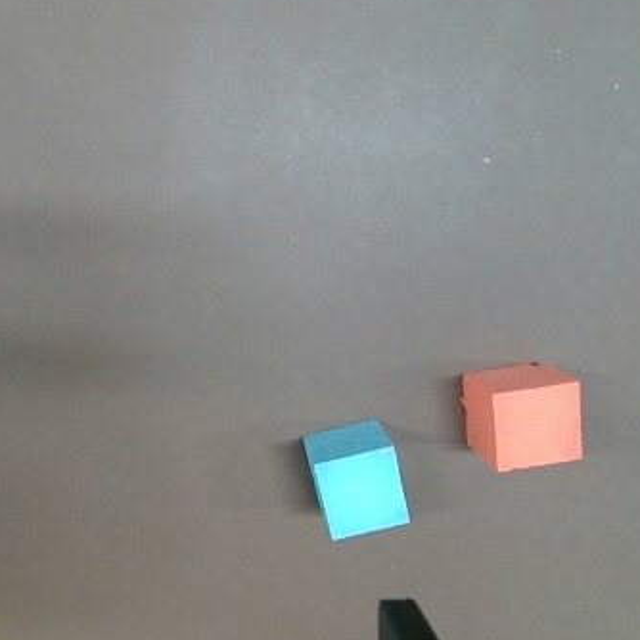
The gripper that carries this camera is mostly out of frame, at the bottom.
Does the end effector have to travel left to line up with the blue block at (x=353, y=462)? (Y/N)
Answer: N
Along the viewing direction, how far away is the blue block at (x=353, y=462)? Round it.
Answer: 20 inches
